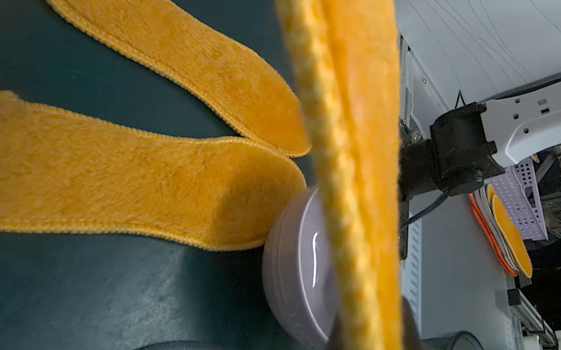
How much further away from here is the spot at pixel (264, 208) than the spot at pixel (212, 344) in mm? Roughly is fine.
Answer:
48
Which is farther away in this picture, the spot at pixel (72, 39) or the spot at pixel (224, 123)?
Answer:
spot at pixel (224, 123)
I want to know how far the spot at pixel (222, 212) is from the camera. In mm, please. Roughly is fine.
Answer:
291
